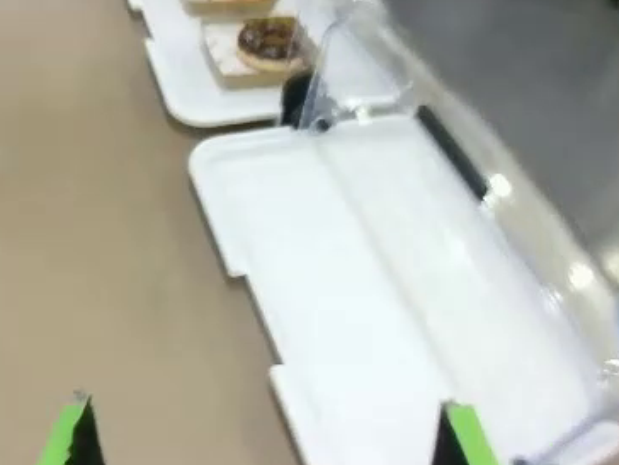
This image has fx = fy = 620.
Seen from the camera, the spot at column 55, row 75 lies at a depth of 0.732 m.
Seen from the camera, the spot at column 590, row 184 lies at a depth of 2.179 m.
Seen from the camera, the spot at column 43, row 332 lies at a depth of 0.502 m.
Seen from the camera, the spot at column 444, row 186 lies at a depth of 0.705 m.
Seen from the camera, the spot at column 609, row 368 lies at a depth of 0.358 m.
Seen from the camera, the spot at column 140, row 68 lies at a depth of 0.762 m.
